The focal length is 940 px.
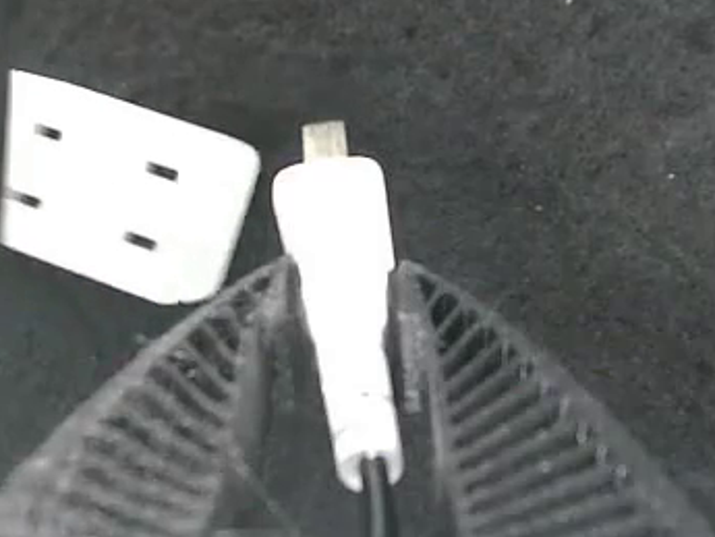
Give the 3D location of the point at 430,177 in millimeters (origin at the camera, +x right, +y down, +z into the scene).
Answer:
(13, -17, 172)

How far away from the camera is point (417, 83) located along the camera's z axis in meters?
0.17

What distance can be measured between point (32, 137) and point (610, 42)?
108 millimetres

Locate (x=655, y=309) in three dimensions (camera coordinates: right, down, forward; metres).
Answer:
(0.054, 0.007, 0.169)

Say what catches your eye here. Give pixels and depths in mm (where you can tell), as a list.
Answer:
- white two-prong plug (336, 229)
- outlet block (102, 187): 174 mm

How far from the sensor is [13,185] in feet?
0.58

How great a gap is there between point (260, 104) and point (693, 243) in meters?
0.08

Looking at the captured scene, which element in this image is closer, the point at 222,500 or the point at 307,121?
the point at 222,500

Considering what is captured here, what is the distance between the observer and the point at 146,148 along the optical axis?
0.17 metres

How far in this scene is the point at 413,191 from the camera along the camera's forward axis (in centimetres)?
17.3

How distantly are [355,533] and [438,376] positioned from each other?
73mm

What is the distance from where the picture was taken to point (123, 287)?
176 millimetres

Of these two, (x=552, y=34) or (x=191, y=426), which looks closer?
(x=191, y=426)

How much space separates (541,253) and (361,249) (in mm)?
51

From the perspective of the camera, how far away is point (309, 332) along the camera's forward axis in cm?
12.9

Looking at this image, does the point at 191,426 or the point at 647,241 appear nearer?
the point at 191,426

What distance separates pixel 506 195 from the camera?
0.17 metres

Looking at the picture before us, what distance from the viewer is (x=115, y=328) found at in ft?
0.58
